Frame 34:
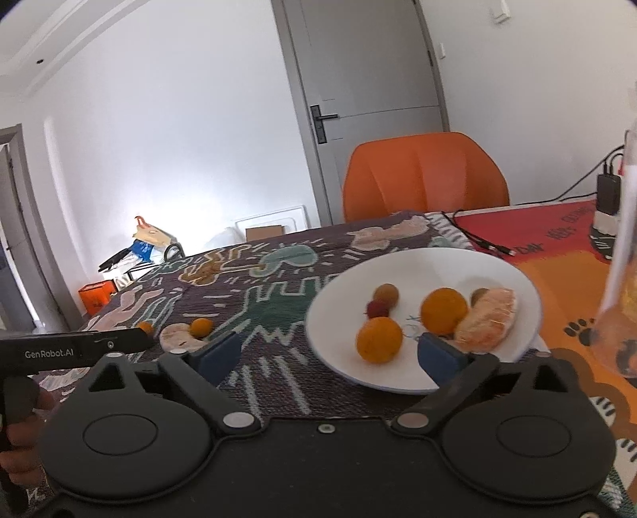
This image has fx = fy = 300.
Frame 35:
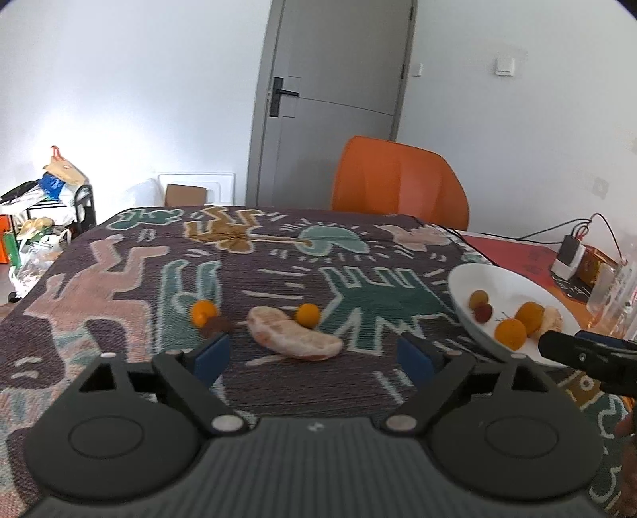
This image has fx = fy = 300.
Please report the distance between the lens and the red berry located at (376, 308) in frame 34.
278 mm
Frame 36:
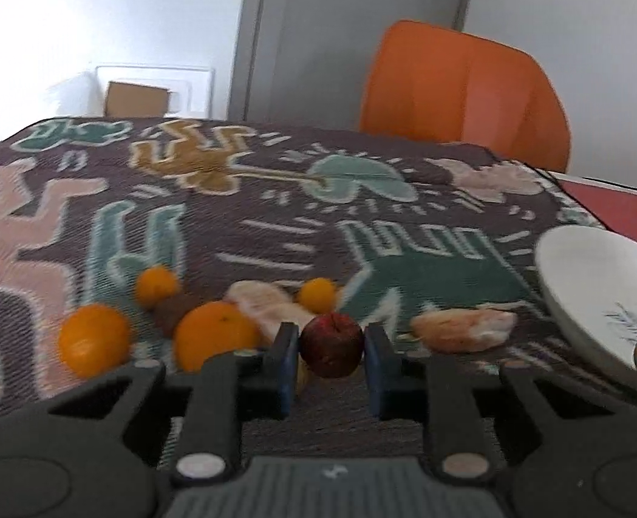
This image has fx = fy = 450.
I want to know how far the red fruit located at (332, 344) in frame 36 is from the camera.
134 mm
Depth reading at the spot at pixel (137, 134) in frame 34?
1637 mm
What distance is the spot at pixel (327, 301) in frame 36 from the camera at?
273 mm
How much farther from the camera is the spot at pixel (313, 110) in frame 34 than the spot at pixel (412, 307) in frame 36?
1280 mm
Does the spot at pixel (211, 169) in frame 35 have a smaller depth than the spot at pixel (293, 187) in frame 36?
No
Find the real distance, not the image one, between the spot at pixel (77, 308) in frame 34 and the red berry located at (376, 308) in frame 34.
3006 mm
